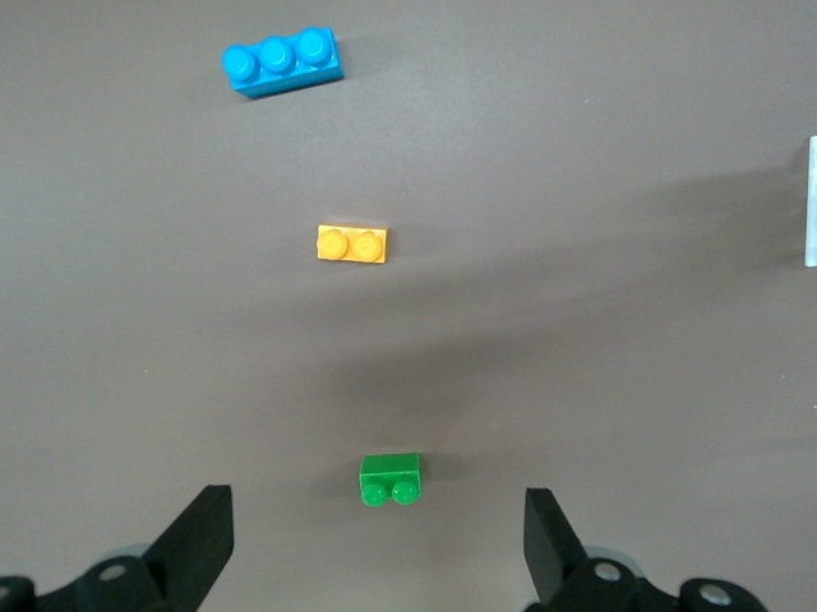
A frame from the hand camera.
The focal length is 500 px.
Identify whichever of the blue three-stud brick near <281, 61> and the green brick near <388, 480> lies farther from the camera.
green brick
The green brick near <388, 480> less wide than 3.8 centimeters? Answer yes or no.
no
